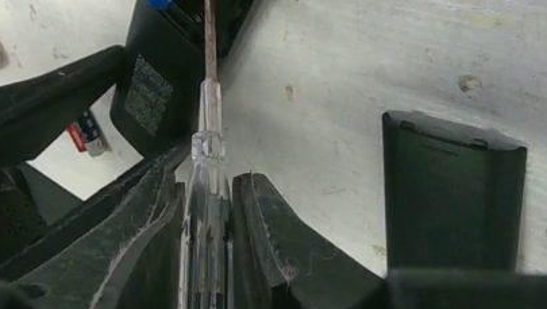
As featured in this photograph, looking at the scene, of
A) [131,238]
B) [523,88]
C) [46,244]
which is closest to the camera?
[131,238]

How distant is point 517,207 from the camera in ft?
0.532

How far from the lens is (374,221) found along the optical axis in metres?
0.209

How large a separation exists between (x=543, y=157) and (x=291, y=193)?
0.330 ft

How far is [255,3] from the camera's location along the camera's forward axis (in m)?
0.183

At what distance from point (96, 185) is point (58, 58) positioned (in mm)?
97

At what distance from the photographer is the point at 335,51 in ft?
0.568

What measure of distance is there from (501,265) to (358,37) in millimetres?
75

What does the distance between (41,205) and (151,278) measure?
1.335ft

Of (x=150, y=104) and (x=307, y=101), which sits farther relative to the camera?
(x=150, y=104)

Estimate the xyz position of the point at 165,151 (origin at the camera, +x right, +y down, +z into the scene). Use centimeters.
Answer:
(-4.5, -0.1, 24.0)

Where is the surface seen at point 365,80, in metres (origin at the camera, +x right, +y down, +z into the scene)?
(0.026, -0.022, 0.173)

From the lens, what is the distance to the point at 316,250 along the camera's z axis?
91mm

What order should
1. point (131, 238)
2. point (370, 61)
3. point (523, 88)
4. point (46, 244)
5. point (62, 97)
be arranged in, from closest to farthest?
point (131, 238) < point (523, 88) < point (370, 61) < point (46, 244) < point (62, 97)

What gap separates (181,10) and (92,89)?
69 mm

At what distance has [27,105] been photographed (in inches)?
8.37

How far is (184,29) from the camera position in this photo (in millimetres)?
189

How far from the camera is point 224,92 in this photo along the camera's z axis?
0.723 feet

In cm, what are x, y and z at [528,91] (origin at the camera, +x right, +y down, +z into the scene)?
(6.0, -1.5, 14.3)

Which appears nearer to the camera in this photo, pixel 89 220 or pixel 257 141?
pixel 89 220

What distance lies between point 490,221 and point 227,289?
79 millimetres

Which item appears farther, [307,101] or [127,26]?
[127,26]

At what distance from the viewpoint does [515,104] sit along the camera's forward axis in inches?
5.78
